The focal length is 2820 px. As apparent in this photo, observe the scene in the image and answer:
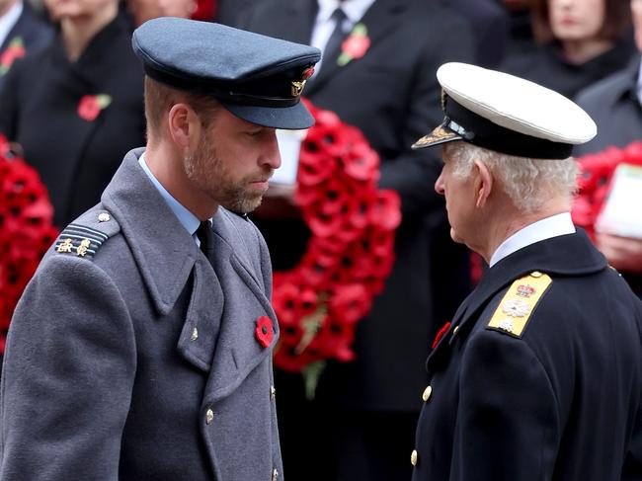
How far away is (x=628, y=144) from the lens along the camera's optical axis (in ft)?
33.2

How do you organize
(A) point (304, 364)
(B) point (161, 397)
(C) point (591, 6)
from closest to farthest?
(B) point (161, 397) < (A) point (304, 364) < (C) point (591, 6)

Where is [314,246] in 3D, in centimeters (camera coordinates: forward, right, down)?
(948, -2, 2)

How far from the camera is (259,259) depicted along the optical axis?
22.4 feet

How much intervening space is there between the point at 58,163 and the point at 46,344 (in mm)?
5345

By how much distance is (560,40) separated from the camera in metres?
12.5

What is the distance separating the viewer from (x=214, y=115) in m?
5.93

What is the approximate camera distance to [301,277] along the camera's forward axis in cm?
952

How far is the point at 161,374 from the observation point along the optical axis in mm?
5730

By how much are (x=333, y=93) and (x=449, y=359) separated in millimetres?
4071

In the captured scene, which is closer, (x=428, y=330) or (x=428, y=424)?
(x=428, y=424)

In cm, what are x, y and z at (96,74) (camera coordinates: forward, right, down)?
(1097, -87, -65)

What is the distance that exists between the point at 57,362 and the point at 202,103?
0.74 meters

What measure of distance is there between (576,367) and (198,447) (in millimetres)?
799

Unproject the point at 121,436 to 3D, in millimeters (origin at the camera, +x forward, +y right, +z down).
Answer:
(5703, -402, 395)

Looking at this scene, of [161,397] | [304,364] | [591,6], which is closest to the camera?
[161,397]

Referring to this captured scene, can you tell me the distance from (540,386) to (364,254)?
394 centimetres

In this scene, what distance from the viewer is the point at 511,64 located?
41.4 ft

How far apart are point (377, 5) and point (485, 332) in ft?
16.1

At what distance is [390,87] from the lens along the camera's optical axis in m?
10.2

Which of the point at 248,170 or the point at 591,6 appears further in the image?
the point at 591,6

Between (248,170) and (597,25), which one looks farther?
(597,25)

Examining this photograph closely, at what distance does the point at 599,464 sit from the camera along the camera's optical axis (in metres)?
5.95
